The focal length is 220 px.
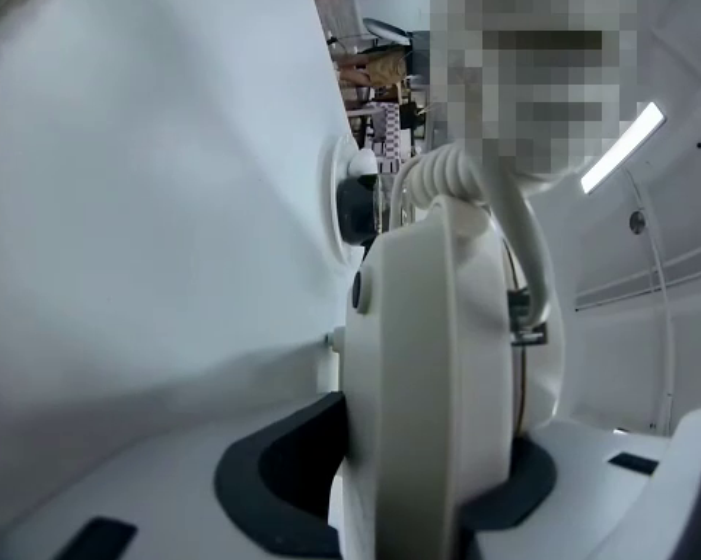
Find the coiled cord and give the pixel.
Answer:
(433, 175)

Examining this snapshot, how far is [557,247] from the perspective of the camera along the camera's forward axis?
2481 mm

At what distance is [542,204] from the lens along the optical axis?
2690mm

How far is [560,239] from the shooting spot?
2487mm

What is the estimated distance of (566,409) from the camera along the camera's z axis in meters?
1.880

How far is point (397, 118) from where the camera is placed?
2415 mm

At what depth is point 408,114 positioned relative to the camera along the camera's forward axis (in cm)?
269.4

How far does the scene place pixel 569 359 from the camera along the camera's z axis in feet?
6.753
